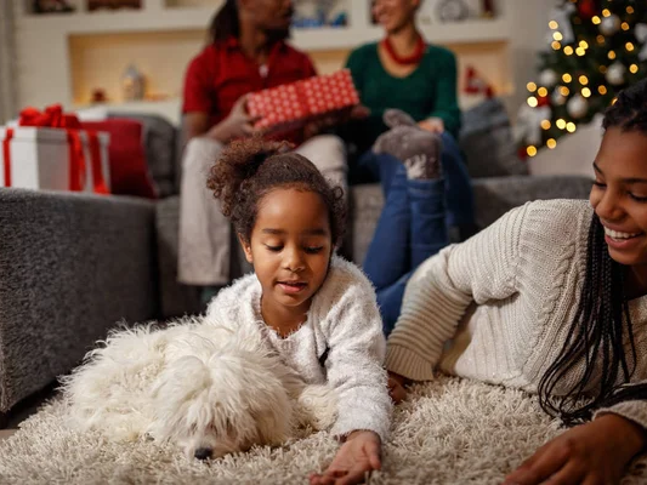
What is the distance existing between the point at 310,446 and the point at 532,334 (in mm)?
439

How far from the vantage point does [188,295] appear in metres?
2.25

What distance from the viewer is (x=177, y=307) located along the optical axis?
2248 mm

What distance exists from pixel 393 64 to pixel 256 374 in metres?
1.75

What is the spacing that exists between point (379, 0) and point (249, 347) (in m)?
1.76

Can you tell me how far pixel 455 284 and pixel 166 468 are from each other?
0.67m

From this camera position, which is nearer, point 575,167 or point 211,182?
point 211,182

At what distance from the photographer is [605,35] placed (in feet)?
10.0

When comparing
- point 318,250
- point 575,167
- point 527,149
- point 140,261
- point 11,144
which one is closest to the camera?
point 318,250

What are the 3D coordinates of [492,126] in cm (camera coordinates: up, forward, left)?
(52, 265, -75)

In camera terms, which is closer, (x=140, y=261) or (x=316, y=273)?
(x=316, y=273)

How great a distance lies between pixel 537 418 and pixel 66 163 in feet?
4.97

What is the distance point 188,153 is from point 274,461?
55.2 inches

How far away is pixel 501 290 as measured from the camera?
111 centimetres

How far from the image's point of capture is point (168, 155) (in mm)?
2734

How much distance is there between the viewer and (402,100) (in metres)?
2.31

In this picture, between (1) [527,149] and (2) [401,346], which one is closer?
(2) [401,346]

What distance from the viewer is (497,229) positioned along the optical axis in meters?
1.12

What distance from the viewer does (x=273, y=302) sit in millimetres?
1108

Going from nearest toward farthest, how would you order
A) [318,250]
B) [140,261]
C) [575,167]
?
1. [318,250]
2. [140,261]
3. [575,167]

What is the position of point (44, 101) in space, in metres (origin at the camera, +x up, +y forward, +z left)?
(0.90, 3.69, 1.78)

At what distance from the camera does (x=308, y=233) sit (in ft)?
3.33

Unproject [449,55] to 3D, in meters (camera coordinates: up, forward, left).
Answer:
(0.75, 2.38, -0.51)
